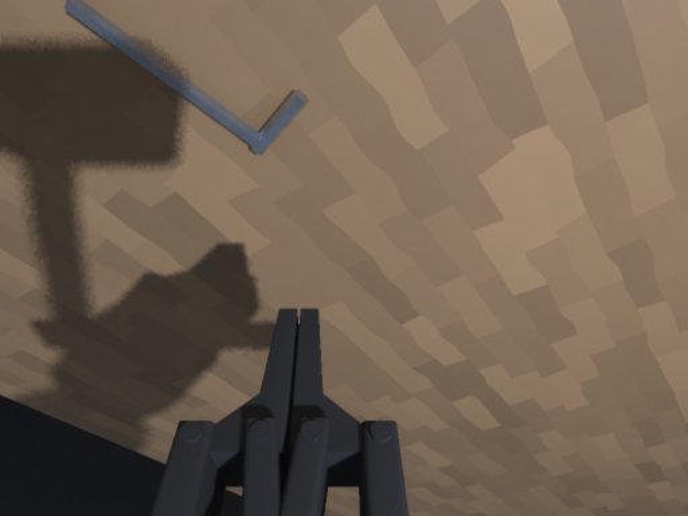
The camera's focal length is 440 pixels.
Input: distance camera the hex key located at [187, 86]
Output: It's roughly 16.4 cm from the lens.
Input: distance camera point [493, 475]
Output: It's roughly 42.0 cm from the lens.
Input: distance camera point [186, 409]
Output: It's roughly 34.2 cm from the lens.
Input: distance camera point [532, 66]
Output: It's roughly 16.2 cm from the lens.
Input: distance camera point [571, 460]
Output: It's roughly 39.5 cm from the lens.
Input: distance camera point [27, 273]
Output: It's roughly 24.1 cm from the lens.
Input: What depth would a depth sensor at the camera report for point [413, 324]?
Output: Point [413, 324] sits about 26.6 cm away.
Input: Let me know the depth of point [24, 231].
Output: The depth is 22.1 cm.
